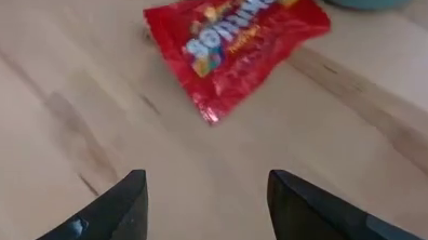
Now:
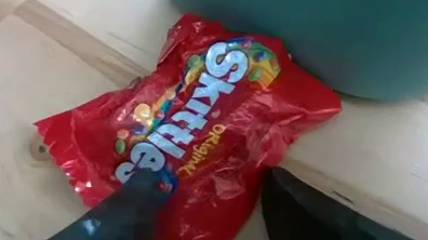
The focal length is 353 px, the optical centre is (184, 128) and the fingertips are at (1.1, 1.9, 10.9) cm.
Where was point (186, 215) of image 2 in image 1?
[227, 77]
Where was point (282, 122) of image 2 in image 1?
[294, 31]
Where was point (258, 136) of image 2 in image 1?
[279, 37]
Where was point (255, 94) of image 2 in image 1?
[280, 11]
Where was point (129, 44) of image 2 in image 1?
out of view
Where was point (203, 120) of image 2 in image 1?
[247, 22]
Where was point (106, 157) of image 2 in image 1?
[183, 35]
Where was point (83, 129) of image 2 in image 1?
[169, 18]
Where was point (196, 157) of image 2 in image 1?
[239, 42]
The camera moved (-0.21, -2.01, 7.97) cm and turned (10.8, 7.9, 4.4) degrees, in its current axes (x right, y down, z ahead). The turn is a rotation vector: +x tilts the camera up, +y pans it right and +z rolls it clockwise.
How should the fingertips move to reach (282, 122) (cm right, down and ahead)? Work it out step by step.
In image 1: (294, 31)
Lens distortion: small
Corrected for the turn = (294, 31) rotated by (-10.8, -7.9, -4.4) degrees = (235, 96)
Shift in x = 235 - 282 = -47 px
Pixels from centre = 235 - 184 = 51 px
Depth = (focal length * move right - pixels from centre * move ahead) / shift = (353 * (-0.21) - 51 * 7.97) / (-47) = (-74.13 - 406.47) / (-47) = -480.6 / (-47) = 10.2 cm
Right of the camera = (x - centre x) * depth / focal length = (282 - 184) * 10.2 / 353 = 2.8 cm
Down from the camera = (y - centre y) * depth / focal length = (122 - 128) * 10.2 / 353 = -0.2 cm
From the fingertips = (right, down, depth) - fingertips = (2.8, -0.2, 10.2) - (1.1, 1.9, 10.9) = (1.7, -2.1, -0.7) cm
Between the fingers? no
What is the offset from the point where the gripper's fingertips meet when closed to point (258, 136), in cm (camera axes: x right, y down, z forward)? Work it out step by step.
In image 1: (279, 37)
Lens distortion: small
Corrected for the turn = (279, 37) rotated by (-10.8, -7.9, -4.4) degrees = (222, 102)
Shift in x = 222 - 258 = -36 px
Pixels from centre = 222 - 184 = 38 px
Depth = (focal length * move right - pixels from centre * move ahead) / shift = (353 * (-0.21) - 38 * 7.97) / (-36) = (-74.13 - 302.86) / (-36) = -376.99 / (-36) = 10.5 cm
Right of the camera = (x - centre x) * depth / focal length = (258 - 184) * 10.5 / 353 = 2.2 cm
Down from the camera = (y - centre y) * depth / focal length = (136 - 128) * 10.5 / 353 = 0.2 cm
From the fingertips = (right, down, depth) - fingertips = (2.2, 0.2, 10.5) - (1.1, 1.9, 10.9) = (1.1, -1.7, -0.4) cm
Between the fingers? maybe
